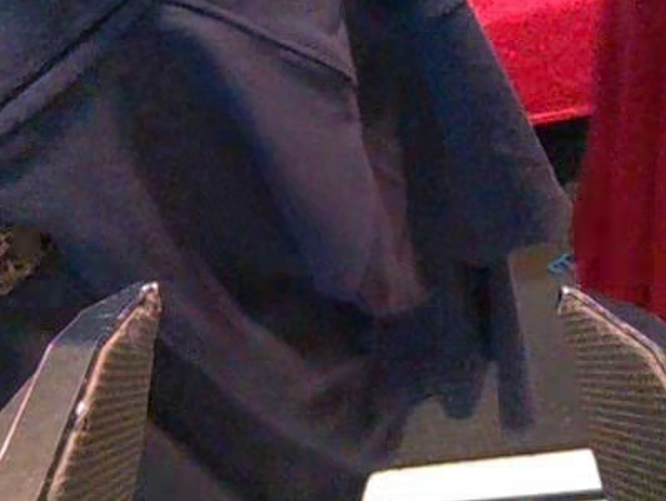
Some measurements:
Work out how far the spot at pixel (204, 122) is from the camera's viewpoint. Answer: Looks like 24.7cm.
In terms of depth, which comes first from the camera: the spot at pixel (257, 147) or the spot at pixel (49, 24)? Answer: the spot at pixel (49, 24)
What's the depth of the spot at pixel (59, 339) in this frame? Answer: 8.9cm or so.
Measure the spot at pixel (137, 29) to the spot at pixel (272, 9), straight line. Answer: approx 5.3cm
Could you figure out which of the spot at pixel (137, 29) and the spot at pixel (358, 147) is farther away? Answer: Looks like the spot at pixel (358, 147).
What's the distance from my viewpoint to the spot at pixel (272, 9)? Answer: Estimated at 24.7cm.
